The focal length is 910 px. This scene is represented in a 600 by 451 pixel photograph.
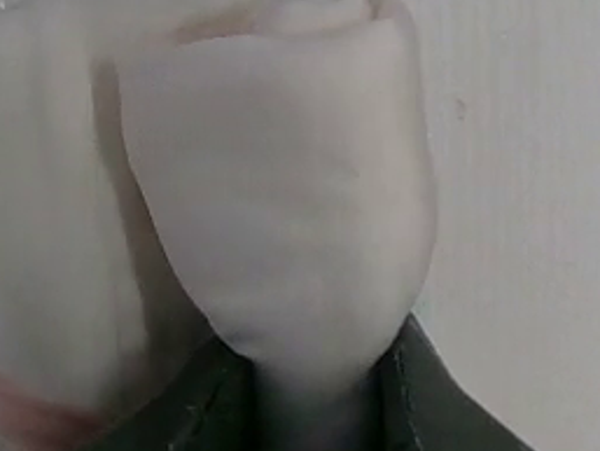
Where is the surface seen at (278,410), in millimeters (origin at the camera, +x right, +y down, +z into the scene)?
(-3, 24, 123)

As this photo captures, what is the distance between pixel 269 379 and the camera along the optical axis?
122 millimetres

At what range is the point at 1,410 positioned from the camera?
13.0cm

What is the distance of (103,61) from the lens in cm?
12.2

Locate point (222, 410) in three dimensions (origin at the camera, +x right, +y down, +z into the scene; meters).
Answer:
(-0.008, 0.021, 0.105)

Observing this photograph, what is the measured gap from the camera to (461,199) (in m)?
0.166

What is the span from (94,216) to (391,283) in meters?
0.041

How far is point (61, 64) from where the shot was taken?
0.393ft

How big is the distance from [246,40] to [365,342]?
0.138ft

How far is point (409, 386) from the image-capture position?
107 millimetres

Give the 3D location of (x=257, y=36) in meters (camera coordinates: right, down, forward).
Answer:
(-0.005, -0.024, 0.114)

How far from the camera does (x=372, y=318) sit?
121 mm

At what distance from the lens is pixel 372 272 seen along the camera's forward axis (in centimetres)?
12.0

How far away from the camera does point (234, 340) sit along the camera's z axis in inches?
4.81

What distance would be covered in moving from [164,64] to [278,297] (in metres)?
0.033

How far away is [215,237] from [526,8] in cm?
8.1

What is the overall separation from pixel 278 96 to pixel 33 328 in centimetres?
4.6

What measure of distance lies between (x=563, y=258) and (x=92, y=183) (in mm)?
101
